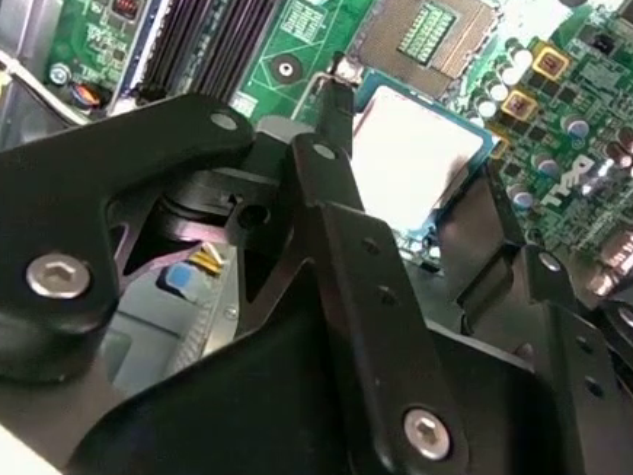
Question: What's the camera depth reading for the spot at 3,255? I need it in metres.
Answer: 0.066 meters

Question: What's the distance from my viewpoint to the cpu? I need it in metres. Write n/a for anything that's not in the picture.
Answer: 0.145 meters

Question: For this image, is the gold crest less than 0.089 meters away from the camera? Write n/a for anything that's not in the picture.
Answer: n/a

